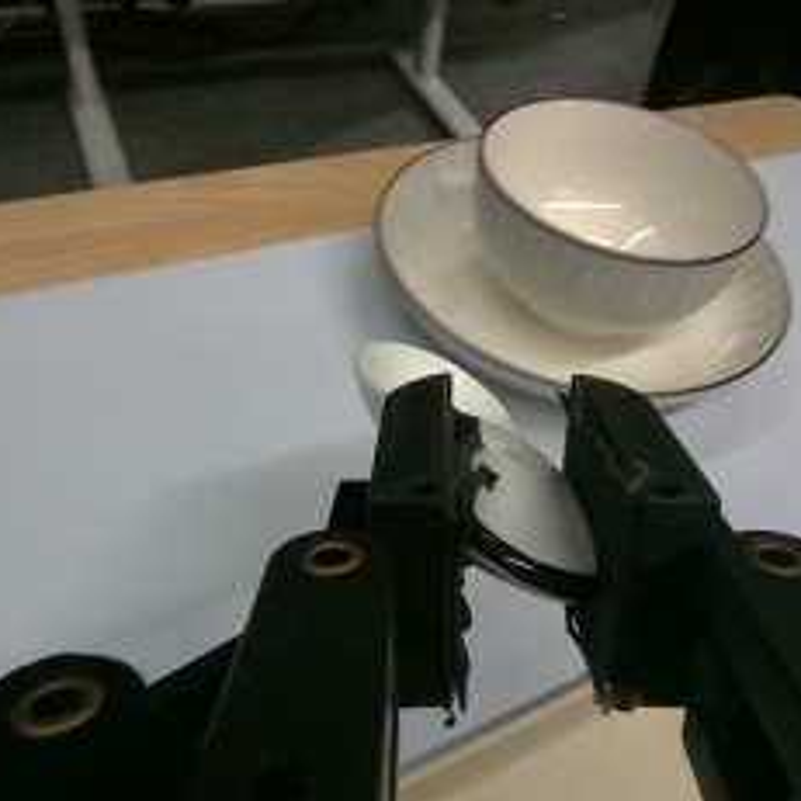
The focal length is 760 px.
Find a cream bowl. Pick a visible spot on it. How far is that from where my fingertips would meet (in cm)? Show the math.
Where the fingertips would meet: at (504, 466), depth ≈ 11.4 cm
Cream bowl: at (622, 206), depth ≈ 33.9 cm
Forward = object depth - fingertip depth = 33.9 - 11.4 = 22.5 cm
Right of the fingertips ≈ 7.2 cm
Down from the fingertips ≈ -10.2 cm
Distance = √(forward² + right² + down²) = √(22.5² + 7.2² + (-10.2)²) = 25.7 cm
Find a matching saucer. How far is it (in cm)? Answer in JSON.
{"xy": [691, 355], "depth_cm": 31.4}
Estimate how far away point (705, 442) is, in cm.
30.3
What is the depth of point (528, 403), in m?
0.302
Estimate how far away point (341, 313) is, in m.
0.325
